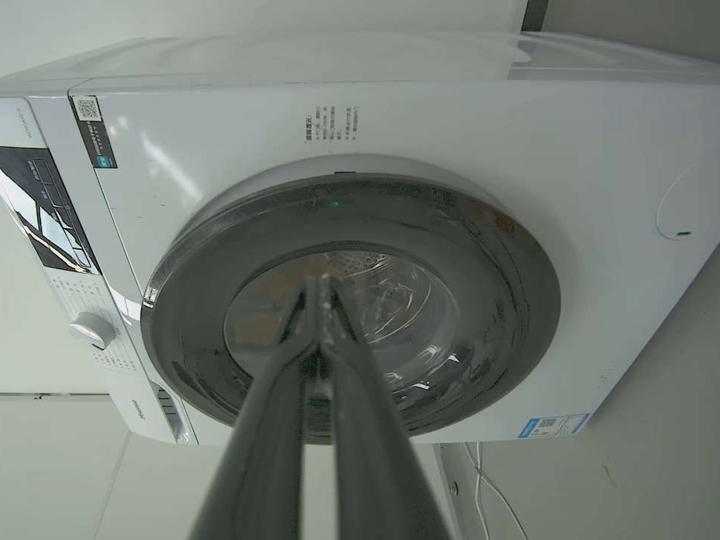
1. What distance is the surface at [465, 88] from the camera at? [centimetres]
34.1
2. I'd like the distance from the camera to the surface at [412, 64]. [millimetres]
401
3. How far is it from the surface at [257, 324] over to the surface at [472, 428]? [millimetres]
457
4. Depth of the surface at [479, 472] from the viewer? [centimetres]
127.5
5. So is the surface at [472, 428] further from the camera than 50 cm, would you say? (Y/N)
Y.
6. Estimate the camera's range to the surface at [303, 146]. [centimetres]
34.9
